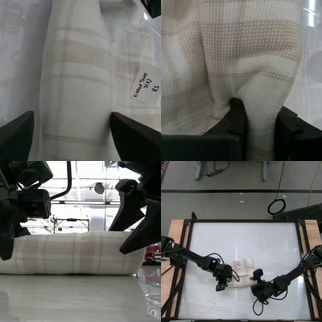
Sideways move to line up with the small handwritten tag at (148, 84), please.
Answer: 10.5 cm to the right
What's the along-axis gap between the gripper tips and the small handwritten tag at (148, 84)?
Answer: 9.9 cm
